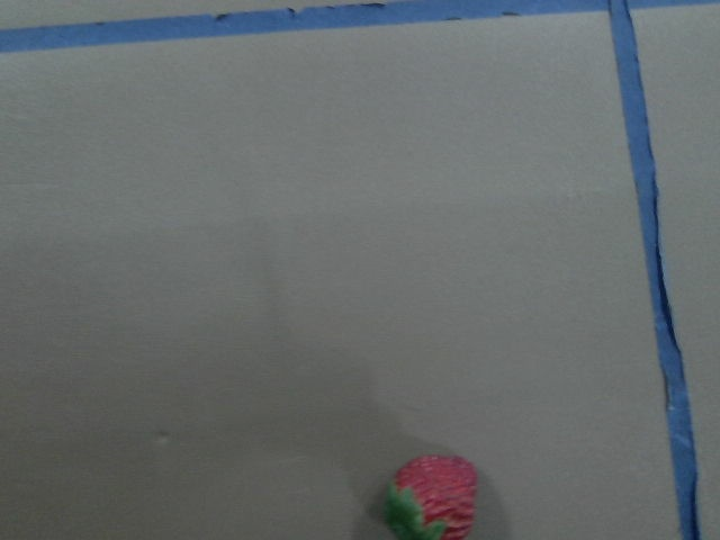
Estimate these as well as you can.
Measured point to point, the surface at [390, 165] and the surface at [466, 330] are 71 mm apart.
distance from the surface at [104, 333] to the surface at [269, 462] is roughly 79 mm
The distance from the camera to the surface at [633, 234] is 209 mm.
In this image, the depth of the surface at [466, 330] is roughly 203 mm.
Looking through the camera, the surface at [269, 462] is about 195 mm away.
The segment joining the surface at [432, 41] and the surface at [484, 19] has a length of 24 mm.
